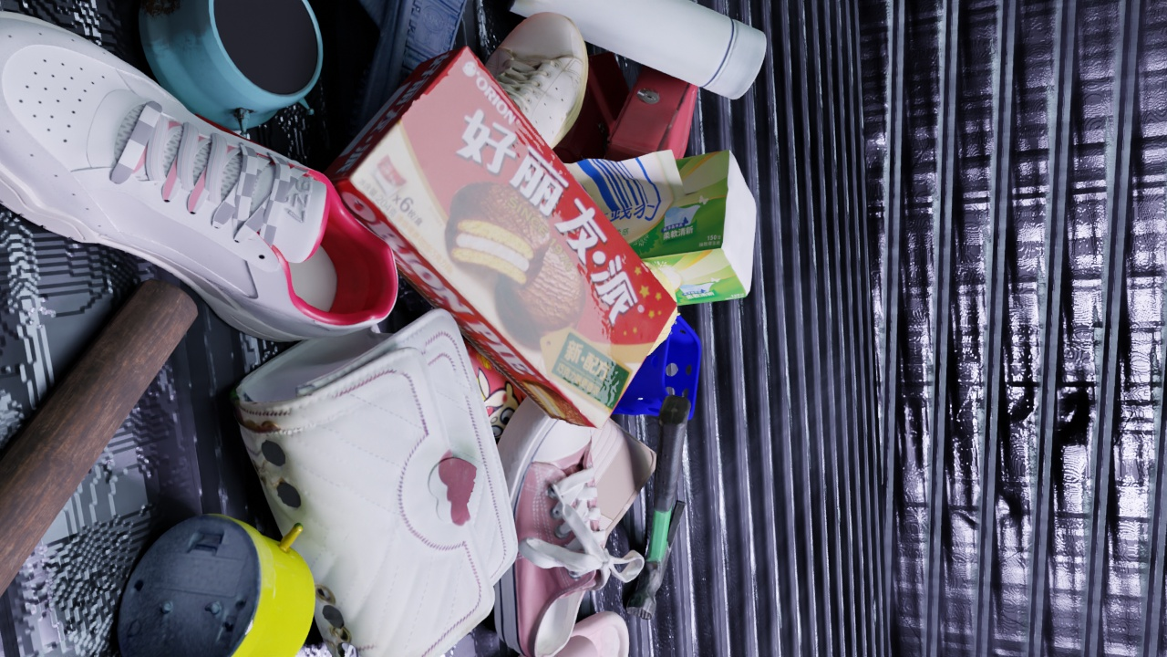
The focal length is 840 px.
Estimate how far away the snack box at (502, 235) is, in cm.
54.1
